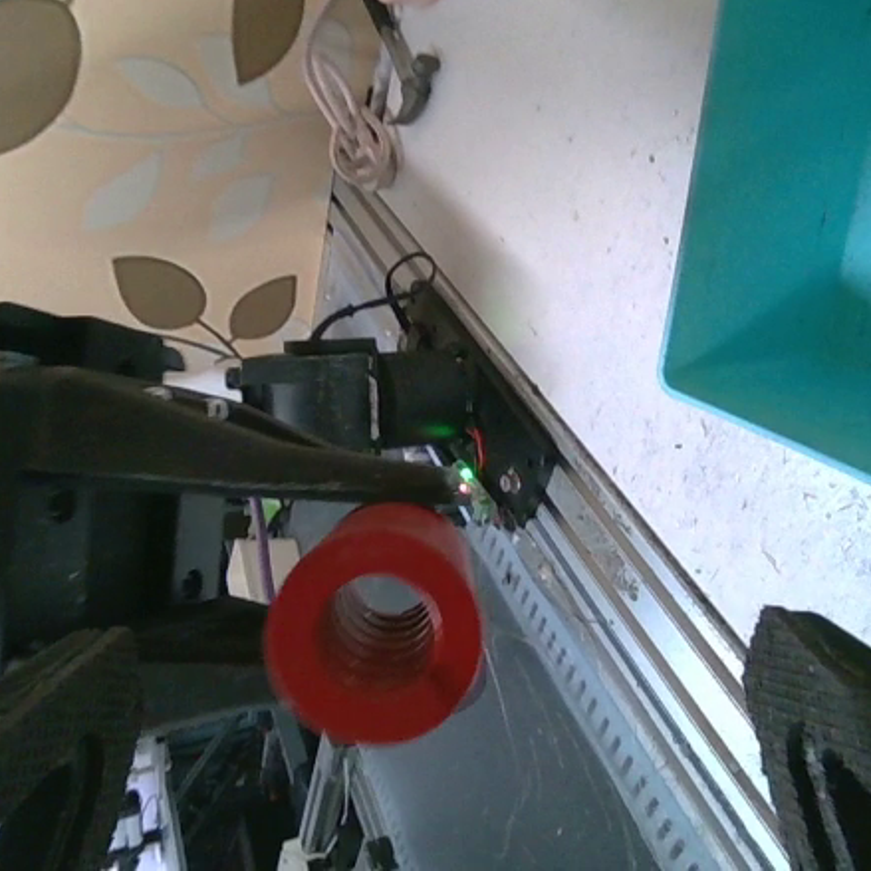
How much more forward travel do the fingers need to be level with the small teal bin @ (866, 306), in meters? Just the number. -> 0.177
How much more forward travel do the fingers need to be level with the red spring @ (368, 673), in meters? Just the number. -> 0.014
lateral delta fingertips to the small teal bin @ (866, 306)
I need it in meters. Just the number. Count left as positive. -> -0.147
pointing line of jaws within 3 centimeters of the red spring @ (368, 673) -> yep
